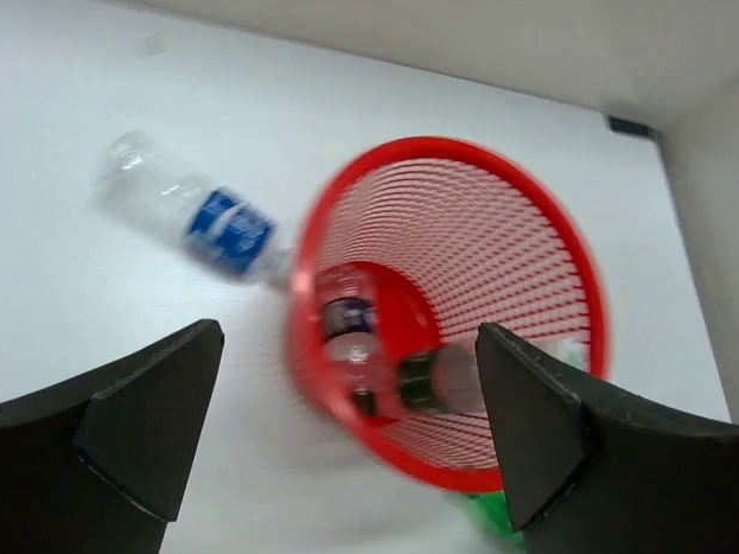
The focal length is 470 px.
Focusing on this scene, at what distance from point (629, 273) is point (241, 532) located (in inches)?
24.63

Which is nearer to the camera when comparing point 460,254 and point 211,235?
point 211,235

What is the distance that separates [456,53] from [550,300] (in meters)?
0.413

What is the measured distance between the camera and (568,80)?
0.719 meters

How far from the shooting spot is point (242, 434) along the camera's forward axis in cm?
44.3

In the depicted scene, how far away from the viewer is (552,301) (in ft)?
1.386

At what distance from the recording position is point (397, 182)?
1.295ft

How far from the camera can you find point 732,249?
2.395 feet

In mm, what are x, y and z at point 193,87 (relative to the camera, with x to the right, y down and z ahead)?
(-195, -211, 514)

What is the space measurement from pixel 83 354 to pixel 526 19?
642 mm

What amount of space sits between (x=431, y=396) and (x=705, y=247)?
650mm

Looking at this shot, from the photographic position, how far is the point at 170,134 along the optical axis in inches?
19.32

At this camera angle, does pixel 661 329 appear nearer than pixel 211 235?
No

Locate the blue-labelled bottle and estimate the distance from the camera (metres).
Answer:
(193, 216), 0.432 metres

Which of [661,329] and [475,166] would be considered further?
[661,329]

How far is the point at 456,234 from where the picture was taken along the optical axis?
47.5 centimetres

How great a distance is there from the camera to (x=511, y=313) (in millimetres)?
464

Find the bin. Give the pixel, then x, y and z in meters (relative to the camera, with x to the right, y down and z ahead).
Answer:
(492,252), at (0.122, -0.025, 0.462)

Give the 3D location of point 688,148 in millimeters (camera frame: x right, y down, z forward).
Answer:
(552, -221, 804)
